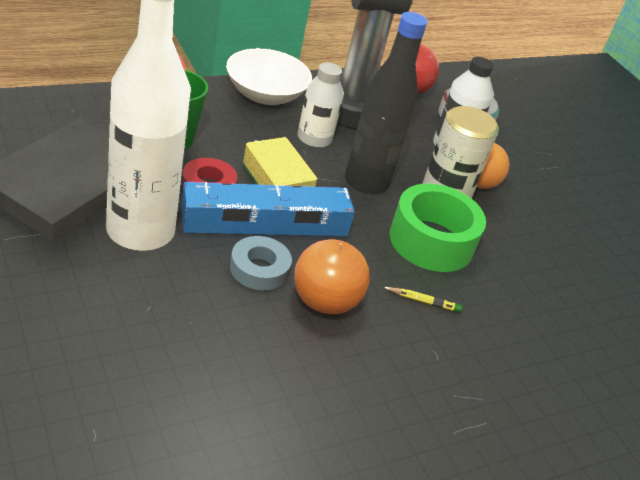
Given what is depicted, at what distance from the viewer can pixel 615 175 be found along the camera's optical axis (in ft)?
4.003

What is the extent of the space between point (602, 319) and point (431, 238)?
8.83 inches

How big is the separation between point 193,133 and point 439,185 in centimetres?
31.3

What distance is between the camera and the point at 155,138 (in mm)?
821

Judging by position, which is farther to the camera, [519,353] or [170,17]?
[519,353]

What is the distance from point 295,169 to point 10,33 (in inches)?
63.84

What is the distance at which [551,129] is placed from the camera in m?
1.282

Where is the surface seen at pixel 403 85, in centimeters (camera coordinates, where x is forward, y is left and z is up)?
(97.6, -9.7, 17.9)

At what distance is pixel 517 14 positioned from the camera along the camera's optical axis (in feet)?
10.114

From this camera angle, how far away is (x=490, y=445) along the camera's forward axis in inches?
31.97

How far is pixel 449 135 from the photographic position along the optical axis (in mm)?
1013

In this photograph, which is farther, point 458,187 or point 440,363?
point 458,187

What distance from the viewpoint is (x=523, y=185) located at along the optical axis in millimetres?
1155

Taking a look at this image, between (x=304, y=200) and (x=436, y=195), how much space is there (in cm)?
16.9

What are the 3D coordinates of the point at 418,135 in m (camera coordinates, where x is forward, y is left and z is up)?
(1.197, -0.140, 0.148)

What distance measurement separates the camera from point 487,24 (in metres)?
2.969

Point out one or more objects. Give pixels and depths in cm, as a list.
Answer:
- box [265, 209]: 94.9 cm

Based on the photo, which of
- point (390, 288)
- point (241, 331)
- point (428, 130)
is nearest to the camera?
point (241, 331)
